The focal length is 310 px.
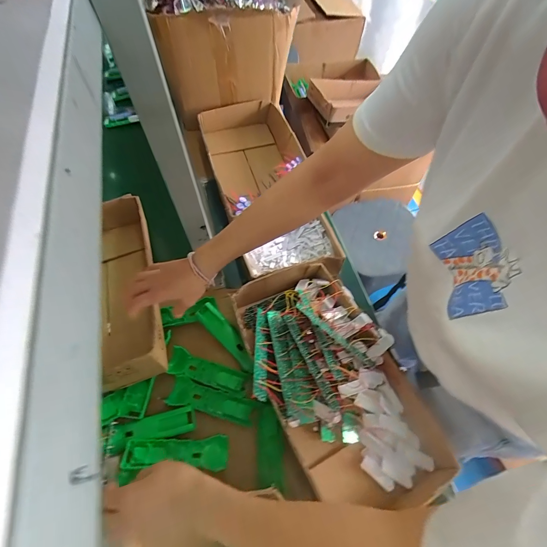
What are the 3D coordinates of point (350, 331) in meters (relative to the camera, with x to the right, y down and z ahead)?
(0.142, 0.105, 0.564)

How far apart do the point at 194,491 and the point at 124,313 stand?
0.28 meters

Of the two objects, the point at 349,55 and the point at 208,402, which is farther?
the point at 349,55

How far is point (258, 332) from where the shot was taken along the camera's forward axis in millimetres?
541

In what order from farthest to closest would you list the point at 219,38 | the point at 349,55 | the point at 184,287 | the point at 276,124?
1. the point at 349,55
2. the point at 276,124
3. the point at 219,38
4. the point at 184,287

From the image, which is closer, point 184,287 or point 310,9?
point 184,287

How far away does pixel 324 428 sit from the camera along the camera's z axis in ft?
1.70

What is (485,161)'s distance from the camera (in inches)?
9.58

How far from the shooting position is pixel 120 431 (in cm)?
52.3

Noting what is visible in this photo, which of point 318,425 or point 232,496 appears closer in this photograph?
point 232,496

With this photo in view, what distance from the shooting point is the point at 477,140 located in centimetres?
24.5

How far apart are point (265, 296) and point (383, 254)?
66.1 cm

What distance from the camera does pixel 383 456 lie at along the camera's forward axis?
507 millimetres

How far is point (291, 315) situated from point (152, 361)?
249mm

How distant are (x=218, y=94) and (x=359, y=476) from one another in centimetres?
99.5

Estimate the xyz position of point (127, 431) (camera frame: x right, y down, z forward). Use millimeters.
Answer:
(-250, 271, 527)

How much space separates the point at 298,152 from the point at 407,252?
558 mm

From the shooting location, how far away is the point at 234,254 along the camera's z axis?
47.4 centimetres

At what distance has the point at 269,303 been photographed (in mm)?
619

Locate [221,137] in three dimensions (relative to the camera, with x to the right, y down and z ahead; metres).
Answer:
(-0.158, -0.413, 0.939)

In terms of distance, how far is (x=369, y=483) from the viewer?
503 mm

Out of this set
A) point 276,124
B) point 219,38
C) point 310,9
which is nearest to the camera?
point 219,38

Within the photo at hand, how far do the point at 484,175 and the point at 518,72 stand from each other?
69 mm
